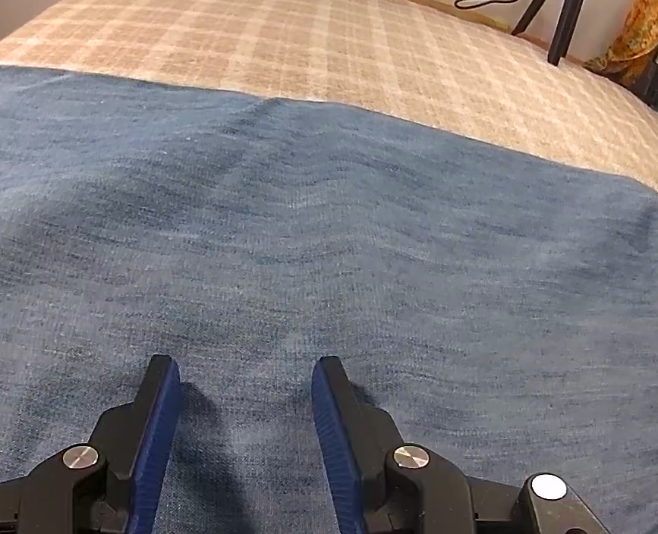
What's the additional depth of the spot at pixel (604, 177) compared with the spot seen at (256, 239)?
Looks like 10.5 centimeters.
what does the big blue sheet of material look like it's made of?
denim-like woven fabric
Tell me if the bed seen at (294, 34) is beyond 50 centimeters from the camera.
No.
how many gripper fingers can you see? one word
Two
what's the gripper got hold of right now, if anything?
Nothing, the jaws are open with only empty space between them.
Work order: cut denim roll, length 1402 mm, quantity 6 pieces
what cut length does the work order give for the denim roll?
1402 mm
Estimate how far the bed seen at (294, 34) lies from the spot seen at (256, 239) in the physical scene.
About 21.8 centimeters.
